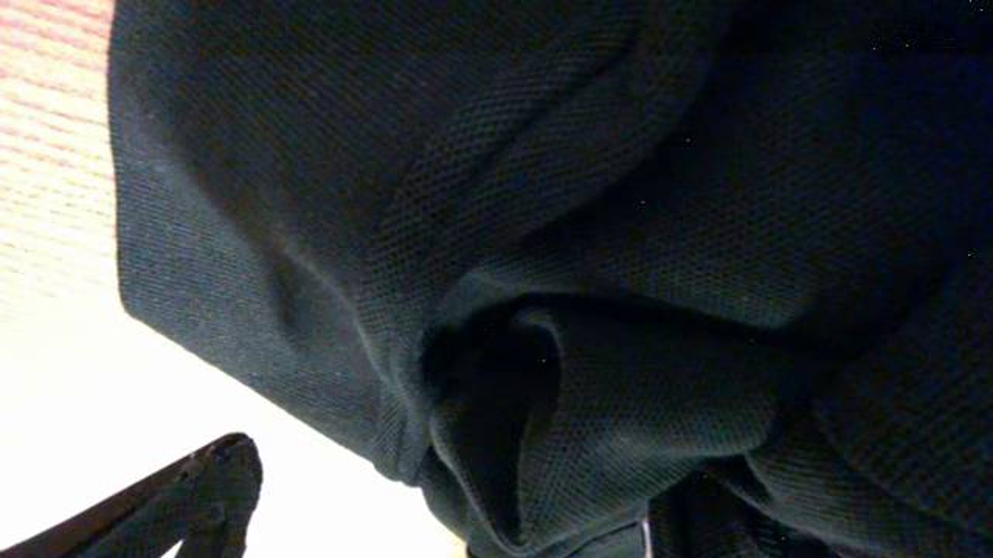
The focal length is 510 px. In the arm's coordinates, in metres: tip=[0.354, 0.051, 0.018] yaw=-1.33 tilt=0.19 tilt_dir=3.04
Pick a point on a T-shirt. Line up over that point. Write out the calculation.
T-shirt: at (570, 239)
Going straight down, the gripper lands at: (505, 352)
Offset right in the image: about 0.010 m
Offset up in the image: about 0.048 m
Image right, in the arm's axes = (cos(yaw), sin(yaw)) = (cos(-1.33), sin(-1.33)) = (0.238, -0.971)
Image up, in the arm's axes = (-sin(yaw), cos(yaw)) = (0.971, 0.238)
Move = offset right * image right + offset up * image up = 0.010 * (0.238, -0.971) + 0.048 * (0.971, 0.238) = (0.049, 0.002) m
New position = tip + move = (0.354, 0.051) + (0.049, 0.002) = (0.403, 0.053) m
Length of the move = sqrt(0.049^2 + 0.002^2) = 0.049 m
Lined up to begin with (within 0.02 m)? 0.049 >= 0.02, so no
